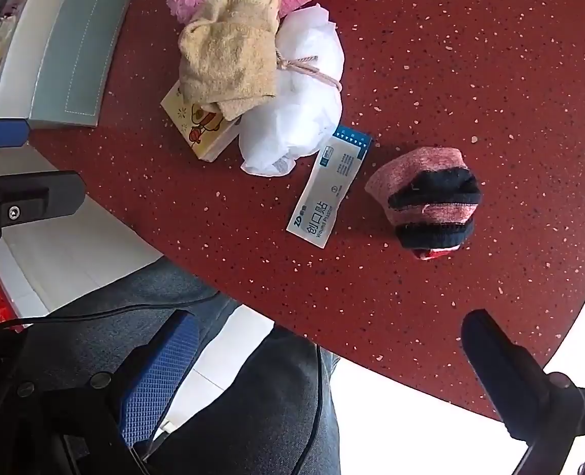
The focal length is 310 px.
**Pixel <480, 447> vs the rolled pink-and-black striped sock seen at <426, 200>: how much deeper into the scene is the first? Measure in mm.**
609

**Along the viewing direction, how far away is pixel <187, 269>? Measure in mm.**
278

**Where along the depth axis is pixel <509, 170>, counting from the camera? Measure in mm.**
194

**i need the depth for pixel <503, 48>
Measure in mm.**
176

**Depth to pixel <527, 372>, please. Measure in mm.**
61

